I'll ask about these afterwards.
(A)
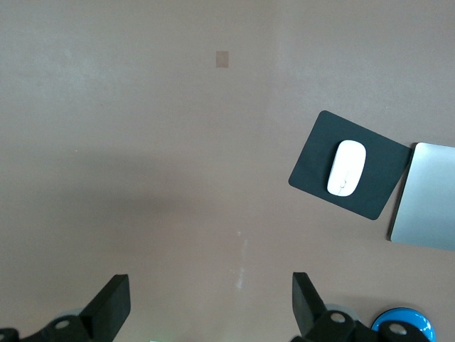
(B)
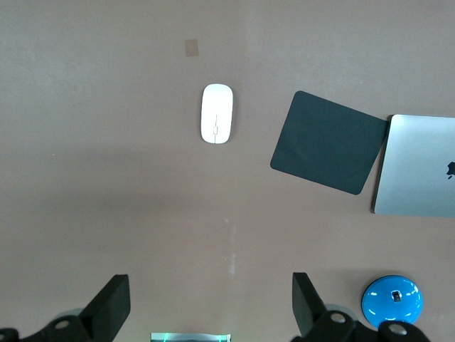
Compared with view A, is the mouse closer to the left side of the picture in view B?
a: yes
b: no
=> a: yes
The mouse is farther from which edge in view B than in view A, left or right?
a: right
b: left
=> a: right
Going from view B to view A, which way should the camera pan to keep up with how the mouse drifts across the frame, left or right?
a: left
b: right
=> b: right
